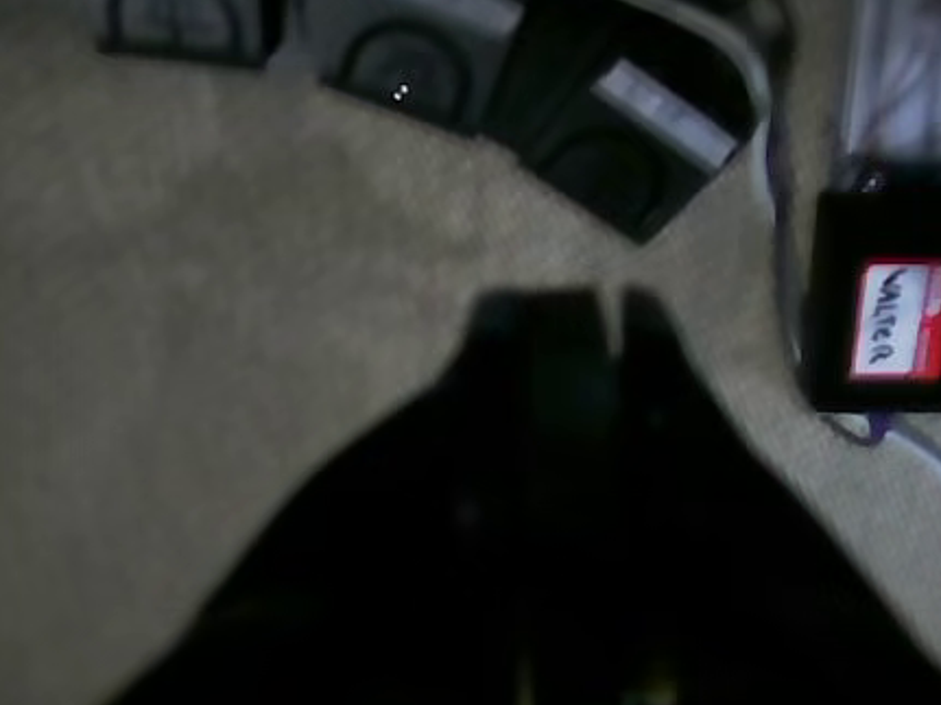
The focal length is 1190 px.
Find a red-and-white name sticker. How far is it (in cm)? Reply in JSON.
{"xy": [911, 284], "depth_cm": 61.3}
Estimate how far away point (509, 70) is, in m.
0.566
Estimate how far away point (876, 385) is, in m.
0.646
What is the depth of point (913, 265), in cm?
60.9
